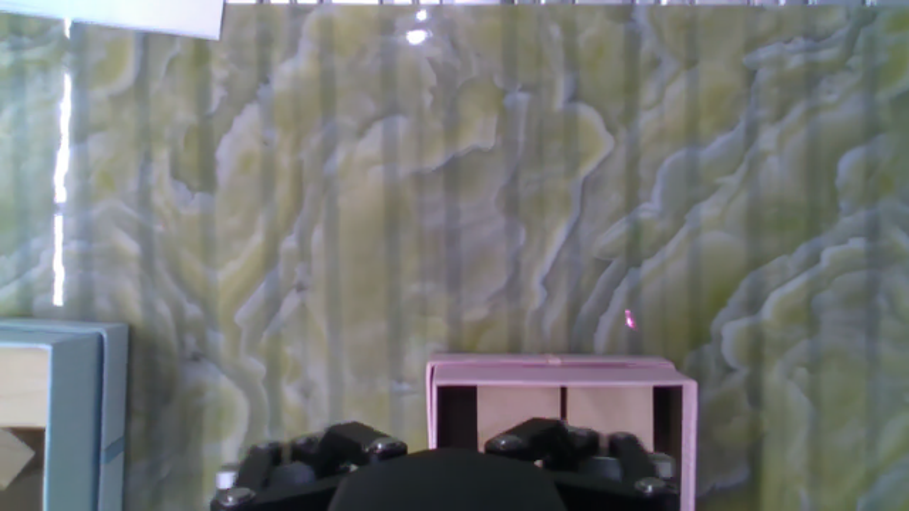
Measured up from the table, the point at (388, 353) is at 0 centimeters.
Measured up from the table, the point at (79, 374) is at 5 centimeters.
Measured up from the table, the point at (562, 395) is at 6 centimeters.
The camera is 42 centimeters above the table.
